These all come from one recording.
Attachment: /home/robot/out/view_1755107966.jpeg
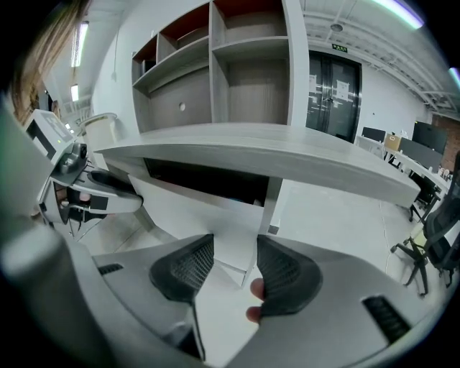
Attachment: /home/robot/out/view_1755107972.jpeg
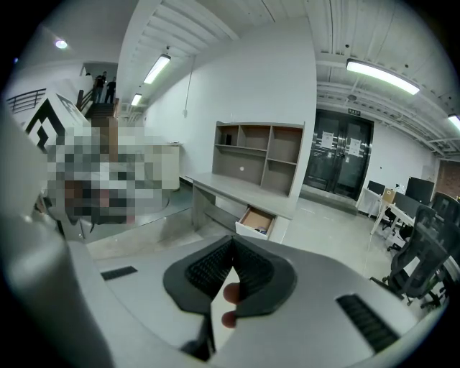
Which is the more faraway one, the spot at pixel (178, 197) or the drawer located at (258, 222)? The spot at pixel (178, 197)
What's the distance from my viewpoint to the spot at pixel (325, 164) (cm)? 256.9 centimeters
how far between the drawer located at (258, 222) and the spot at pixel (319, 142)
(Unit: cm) 335.2 centimeters
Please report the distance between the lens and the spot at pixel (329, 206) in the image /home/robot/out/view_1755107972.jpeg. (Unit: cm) 228.0 centimeters
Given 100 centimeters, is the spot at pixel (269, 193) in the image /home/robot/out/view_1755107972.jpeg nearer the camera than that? Yes
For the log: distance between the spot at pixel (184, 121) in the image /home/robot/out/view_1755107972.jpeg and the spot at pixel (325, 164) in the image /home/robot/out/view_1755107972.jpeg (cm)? 370.6 centimeters
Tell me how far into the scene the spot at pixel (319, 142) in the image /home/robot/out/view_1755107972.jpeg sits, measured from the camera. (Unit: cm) 257.0 centimeters
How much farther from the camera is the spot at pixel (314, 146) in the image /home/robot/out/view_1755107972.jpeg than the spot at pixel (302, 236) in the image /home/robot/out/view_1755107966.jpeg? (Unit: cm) 199.1 centimeters
